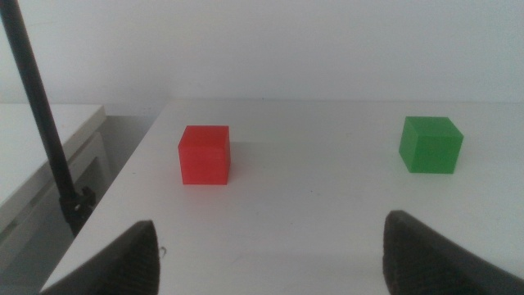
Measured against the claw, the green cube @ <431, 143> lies right.
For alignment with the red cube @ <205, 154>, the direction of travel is left.
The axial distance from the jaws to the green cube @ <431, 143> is 29 cm.
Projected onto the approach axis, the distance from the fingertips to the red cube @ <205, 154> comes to 27 cm.
